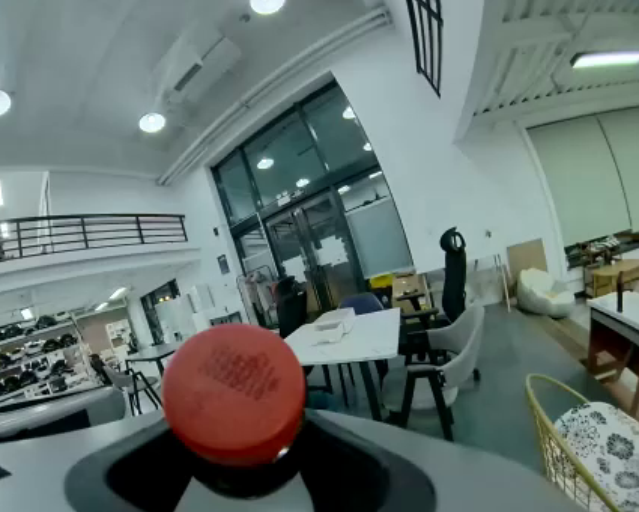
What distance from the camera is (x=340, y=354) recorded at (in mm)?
907

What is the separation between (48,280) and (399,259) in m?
5.97

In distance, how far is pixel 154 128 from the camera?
11.553 ft

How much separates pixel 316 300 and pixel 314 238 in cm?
121.2

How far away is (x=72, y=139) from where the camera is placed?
277.2cm

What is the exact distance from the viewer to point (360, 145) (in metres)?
4.16

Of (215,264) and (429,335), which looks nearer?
(429,335)

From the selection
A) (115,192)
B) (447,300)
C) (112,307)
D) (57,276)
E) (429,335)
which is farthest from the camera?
(112,307)

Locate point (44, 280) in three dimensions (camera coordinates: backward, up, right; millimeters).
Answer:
(-1929, -153, -4250)

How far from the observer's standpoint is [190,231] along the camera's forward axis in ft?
17.34

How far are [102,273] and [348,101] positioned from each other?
5604 millimetres

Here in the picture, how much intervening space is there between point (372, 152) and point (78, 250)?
17.768 feet

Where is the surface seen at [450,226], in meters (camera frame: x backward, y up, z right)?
(-3.474, 0.480, 1.983)

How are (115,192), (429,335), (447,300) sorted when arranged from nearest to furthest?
(429,335) → (447,300) → (115,192)

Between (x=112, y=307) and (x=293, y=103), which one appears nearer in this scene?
(x=293, y=103)

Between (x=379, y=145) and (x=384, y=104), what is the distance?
0.71 m

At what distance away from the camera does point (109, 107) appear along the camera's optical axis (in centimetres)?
286.6

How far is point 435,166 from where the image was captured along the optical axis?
3.49 m

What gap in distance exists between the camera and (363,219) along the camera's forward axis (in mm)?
4260

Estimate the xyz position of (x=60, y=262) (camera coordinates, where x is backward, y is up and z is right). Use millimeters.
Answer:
(-2227, 121, -4131)

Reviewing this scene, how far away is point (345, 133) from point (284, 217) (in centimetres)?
197.8

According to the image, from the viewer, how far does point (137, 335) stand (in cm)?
555.5
